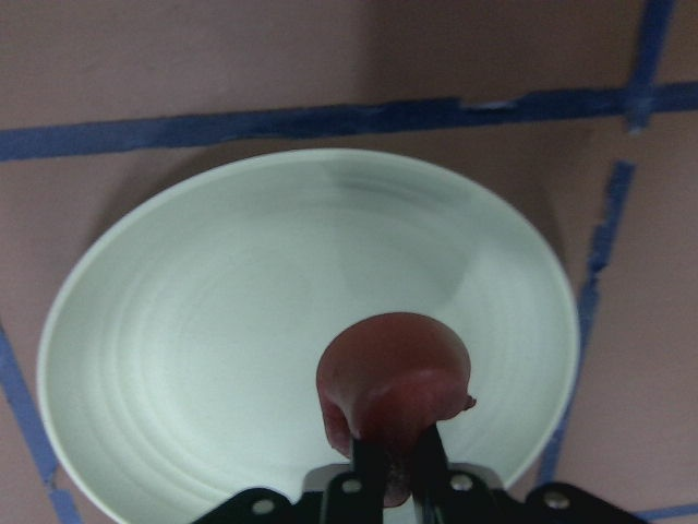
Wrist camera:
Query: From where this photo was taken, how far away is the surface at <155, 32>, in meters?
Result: 0.150 m, roughly.
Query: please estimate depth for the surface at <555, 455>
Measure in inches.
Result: I'd estimate 10.3 in.
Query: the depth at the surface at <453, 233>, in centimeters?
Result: 18.4 cm from the camera.
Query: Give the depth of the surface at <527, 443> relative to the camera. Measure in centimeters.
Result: Roughly 22.0 cm from the viewpoint.
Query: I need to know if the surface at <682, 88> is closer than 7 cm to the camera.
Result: No
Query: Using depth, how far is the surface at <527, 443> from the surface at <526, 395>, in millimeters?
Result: approx 22 mm
